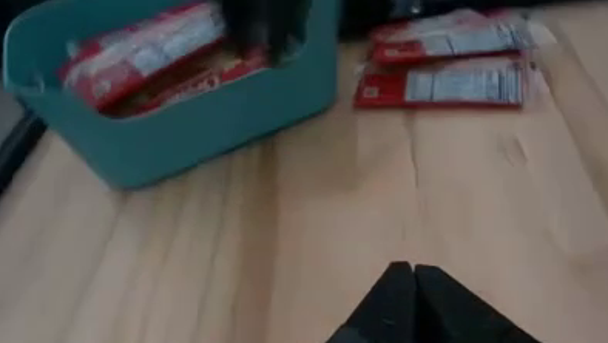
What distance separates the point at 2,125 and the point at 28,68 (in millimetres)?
2235

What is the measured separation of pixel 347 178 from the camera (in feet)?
1.354

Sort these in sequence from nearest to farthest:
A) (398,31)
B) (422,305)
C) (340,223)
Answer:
(422,305)
(340,223)
(398,31)

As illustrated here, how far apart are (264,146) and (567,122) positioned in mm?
268

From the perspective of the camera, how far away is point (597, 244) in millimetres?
310

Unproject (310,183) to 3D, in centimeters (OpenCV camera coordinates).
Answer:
(0.7, 1.0, 41.8)

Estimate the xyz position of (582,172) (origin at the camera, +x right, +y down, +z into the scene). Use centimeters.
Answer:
(21.5, 0.0, 36.2)

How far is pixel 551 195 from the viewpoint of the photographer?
0.352m

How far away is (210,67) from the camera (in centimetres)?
46.1

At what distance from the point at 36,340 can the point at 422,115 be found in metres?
0.349

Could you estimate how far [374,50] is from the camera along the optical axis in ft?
1.682

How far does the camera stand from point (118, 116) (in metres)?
0.433

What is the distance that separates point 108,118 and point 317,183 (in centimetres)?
17.4

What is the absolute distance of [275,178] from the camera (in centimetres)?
43.2

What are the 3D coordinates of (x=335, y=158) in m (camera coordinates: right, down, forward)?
(0.028, -0.011, 0.435)

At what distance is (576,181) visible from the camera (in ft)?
1.166

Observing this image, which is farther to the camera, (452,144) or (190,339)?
(452,144)

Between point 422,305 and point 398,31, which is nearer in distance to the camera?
point 422,305

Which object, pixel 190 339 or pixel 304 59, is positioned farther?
pixel 304 59

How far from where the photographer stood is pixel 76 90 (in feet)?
1.436

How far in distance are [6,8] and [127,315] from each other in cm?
273.5

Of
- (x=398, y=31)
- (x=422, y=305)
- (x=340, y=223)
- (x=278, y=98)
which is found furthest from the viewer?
(x=398, y=31)

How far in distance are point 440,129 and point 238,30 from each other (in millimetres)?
203
